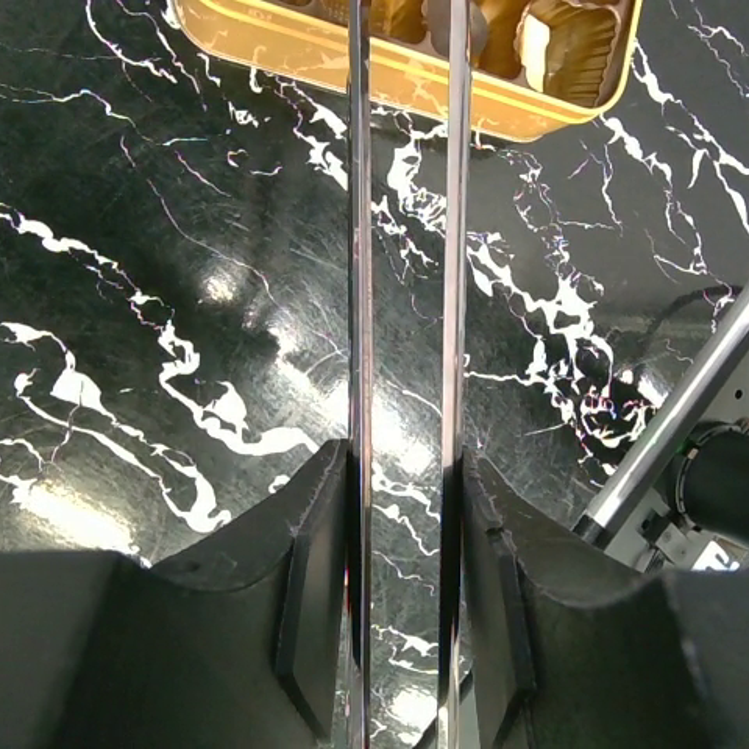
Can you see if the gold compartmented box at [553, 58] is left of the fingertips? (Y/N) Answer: N.
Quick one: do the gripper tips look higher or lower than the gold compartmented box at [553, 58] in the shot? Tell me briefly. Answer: In the shot, the gripper tips appear lower than the gold compartmented box at [553, 58].
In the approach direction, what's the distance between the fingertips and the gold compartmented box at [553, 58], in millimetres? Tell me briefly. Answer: 218 millimeters.
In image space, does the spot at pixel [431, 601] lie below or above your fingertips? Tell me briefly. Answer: The spot at pixel [431, 601] appears below the fingertips in the photo.
